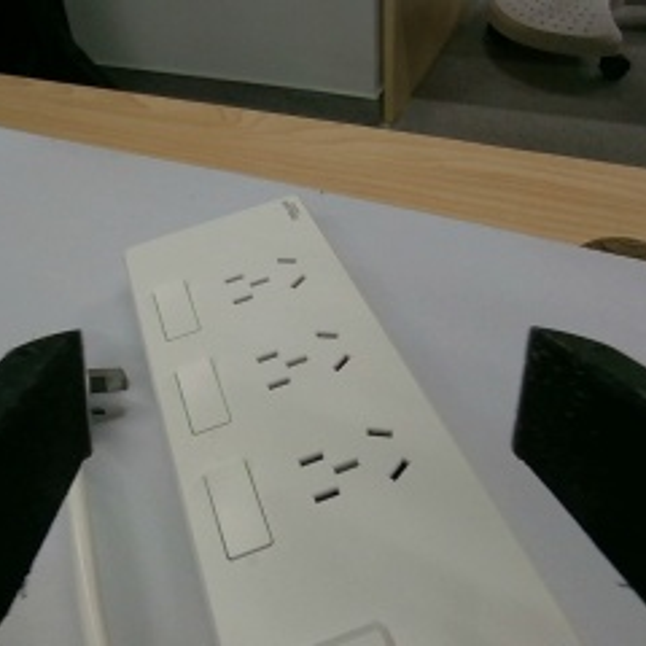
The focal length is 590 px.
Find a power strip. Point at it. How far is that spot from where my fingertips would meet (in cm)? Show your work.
Where the fingertips would meet: pixel (298, 356), depth: about 11.2 cm
Power strip: pixel (316, 415), depth: about 19.2 cm
Forward = object depth - fingertip depth = 19.2 - 11.2 = 8.0 cm
Right of the fingertips: about 1.2 cm
Down from the fingertips: about 2.4 cm
Distance = sqrt(forward^2 + right^2 + down^2) = sqrt(8.0^2 + 1.2^2 + 2.4^2) = 8.4 cm
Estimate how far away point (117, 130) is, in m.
0.430
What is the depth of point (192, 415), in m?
0.200
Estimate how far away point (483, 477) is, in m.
0.195
